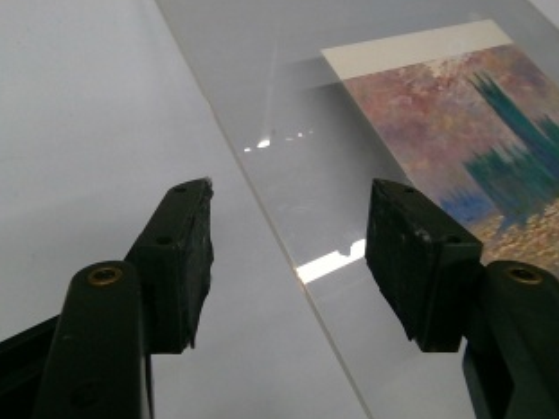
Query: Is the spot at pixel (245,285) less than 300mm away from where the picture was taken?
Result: yes
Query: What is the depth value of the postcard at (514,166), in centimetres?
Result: 19.3cm
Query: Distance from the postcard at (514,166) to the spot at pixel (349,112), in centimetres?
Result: 8.9cm
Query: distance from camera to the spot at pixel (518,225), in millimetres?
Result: 176mm
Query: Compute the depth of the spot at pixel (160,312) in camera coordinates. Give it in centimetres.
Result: 7.9cm
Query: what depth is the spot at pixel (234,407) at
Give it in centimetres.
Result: 15.9cm
